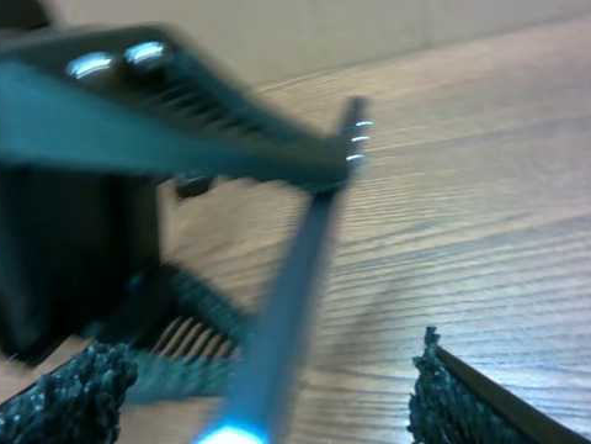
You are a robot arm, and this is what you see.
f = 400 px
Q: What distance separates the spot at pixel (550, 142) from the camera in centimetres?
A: 35.7
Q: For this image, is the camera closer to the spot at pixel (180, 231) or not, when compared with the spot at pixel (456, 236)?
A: no
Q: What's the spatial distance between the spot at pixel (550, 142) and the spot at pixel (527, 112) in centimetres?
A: 4.3
